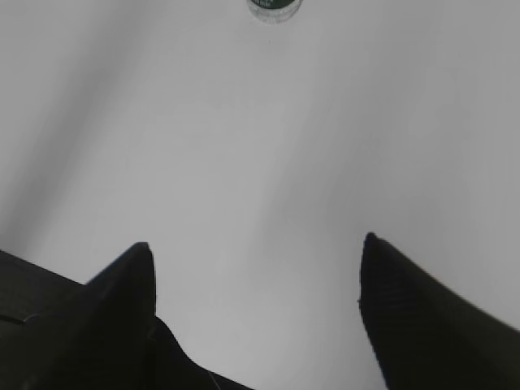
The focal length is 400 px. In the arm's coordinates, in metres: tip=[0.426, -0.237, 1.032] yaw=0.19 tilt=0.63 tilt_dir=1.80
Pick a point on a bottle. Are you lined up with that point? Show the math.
Bottle: at (268, 12)
Going straight down, the gripper lands at: (259, 263)
Error right in the picture: about 0.012 m
Error up in the picture: about 0.273 m
Picture right, in the arm's axes = (cos(yaw), sin(yaw)) = (cos(0.19), sin(0.19)) = (0.982, 0.189)
Picture up, in the arm's axes = (-sin(yaw), cos(yaw)) = (-0.189, 0.982)
Move = error right * picture right + error up * picture up = 0.012 * (0.982, 0.189) + 0.273 * (-0.189, 0.982) = (-0.040, 0.270) m
New position = tip + move = (0.426, -0.237) + (-0.040, 0.270) = (0.386, 0.033) m
Distance to move = sqrt((-0.040)^2 + 0.270^2) = 0.273 m
Lined up (within 0.02 m)? 0.273 >= 0.02, so no
